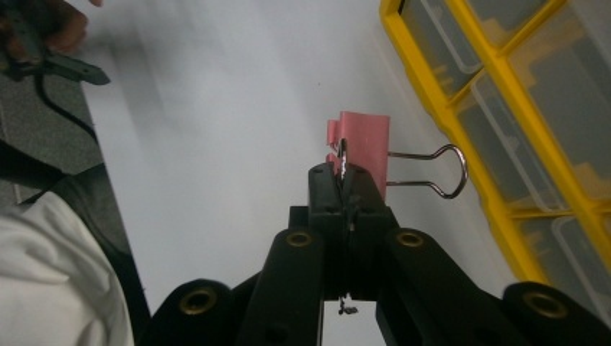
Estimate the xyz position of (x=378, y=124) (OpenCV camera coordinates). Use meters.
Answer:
(0.027, -0.018, 0.116)

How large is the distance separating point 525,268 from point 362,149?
0.271m

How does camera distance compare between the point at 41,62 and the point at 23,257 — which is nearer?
the point at 41,62

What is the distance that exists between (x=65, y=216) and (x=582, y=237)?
57.0cm

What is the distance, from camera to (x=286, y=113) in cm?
35.6

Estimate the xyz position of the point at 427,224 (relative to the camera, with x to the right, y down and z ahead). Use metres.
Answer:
(0.126, 0.053, 0.323)

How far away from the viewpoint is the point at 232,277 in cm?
32.8

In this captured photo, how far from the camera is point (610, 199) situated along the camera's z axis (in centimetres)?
19.1

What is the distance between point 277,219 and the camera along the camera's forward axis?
0.335m

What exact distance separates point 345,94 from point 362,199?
0.288 m

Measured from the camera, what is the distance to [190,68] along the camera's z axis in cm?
37.4

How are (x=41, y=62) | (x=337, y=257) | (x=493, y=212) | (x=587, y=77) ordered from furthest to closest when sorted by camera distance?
1. (x=493, y=212)
2. (x=41, y=62)
3. (x=587, y=77)
4. (x=337, y=257)

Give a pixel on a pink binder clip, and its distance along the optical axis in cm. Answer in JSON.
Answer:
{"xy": [360, 147], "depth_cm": 11.3}

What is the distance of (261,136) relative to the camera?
13.90 inches

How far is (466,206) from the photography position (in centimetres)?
32.4

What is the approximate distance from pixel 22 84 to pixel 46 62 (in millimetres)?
1305

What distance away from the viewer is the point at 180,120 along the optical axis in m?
0.363

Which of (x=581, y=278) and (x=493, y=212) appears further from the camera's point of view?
(x=493, y=212)
